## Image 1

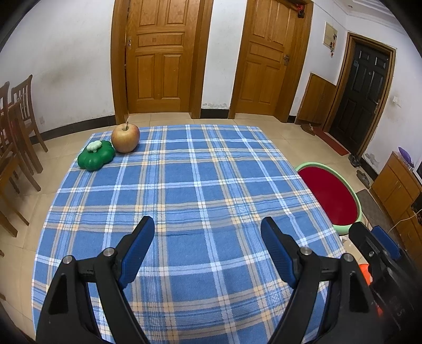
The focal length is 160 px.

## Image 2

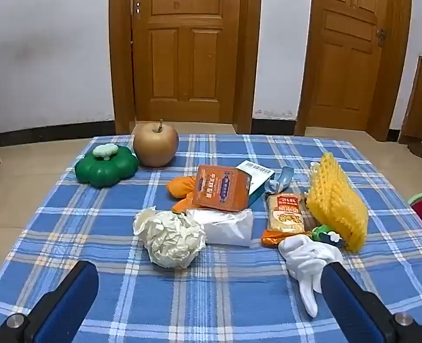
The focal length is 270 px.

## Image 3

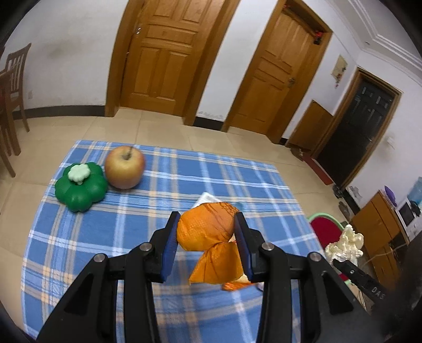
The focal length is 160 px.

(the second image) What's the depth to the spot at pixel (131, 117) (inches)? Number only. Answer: 75.9
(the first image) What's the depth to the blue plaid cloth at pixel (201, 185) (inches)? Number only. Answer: 11.6
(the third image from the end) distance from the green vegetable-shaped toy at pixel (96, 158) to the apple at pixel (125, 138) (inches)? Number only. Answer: 3.1
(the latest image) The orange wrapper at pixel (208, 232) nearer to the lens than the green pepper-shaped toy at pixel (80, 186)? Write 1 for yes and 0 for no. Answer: 1
